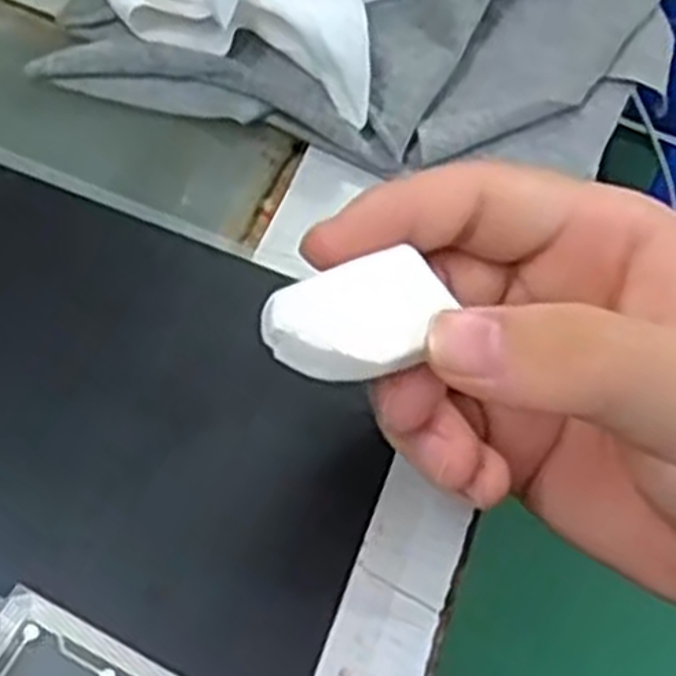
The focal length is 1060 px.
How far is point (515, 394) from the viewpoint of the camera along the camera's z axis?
0.20 meters

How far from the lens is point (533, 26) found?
380 millimetres

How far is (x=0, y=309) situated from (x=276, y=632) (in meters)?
0.11

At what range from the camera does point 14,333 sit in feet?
0.89

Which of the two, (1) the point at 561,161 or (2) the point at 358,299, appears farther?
(1) the point at 561,161

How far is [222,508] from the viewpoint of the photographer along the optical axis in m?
0.26

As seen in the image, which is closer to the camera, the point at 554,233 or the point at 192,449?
the point at 554,233

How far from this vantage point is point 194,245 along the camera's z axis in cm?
29.6

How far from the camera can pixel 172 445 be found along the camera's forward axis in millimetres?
263

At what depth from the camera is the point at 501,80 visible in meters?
0.36

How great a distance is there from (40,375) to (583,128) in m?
0.20

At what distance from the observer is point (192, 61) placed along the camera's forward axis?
321 millimetres

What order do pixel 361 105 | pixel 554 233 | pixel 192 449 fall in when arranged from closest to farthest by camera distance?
1. pixel 554 233
2. pixel 192 449
3. pixel 361 105

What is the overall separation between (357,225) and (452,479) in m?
0.06

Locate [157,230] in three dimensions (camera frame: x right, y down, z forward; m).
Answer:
(-0.051, -0.030, 0.296)

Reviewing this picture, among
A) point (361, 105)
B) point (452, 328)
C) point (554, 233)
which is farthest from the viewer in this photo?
point (361, 105)

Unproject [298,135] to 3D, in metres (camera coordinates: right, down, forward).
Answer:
(-0.012, -0.063, 0.328)

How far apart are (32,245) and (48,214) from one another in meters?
0.01

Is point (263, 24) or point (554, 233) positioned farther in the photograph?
point (263, 24)

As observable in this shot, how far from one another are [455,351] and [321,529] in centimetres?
6.9

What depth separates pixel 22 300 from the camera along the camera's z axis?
27.7 centimetres

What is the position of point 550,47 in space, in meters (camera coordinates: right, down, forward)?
(0.075, -0.102, 0.373)

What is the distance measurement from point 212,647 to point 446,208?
10.8 centimetres
